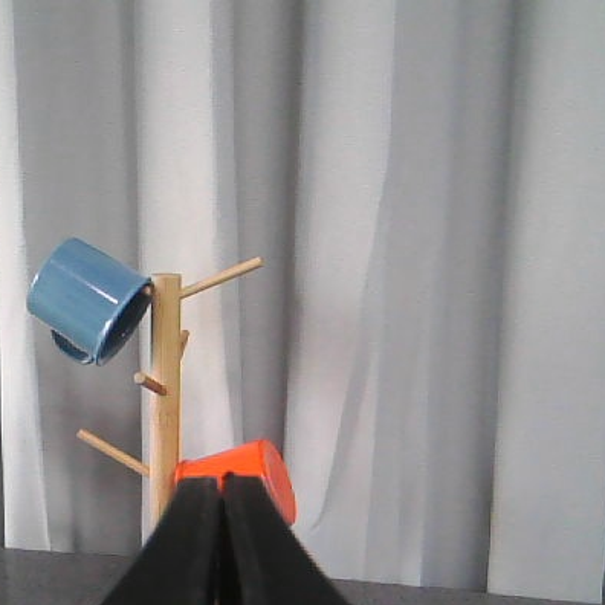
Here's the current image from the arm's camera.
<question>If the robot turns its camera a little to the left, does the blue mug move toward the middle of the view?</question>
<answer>Yes.</answer>
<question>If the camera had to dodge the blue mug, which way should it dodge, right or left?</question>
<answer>Right.</answer>
